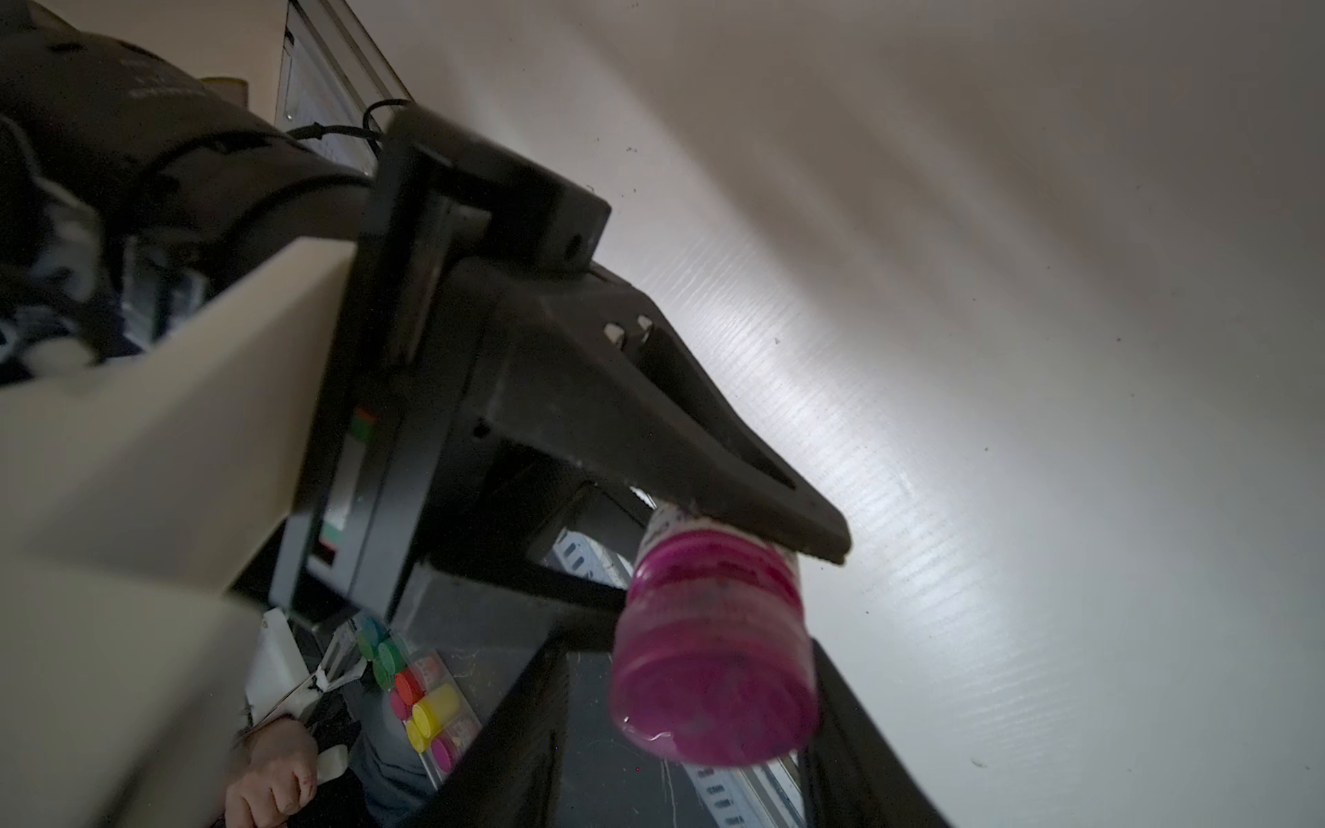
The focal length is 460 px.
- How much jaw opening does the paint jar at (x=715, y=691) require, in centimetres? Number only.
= 3.2
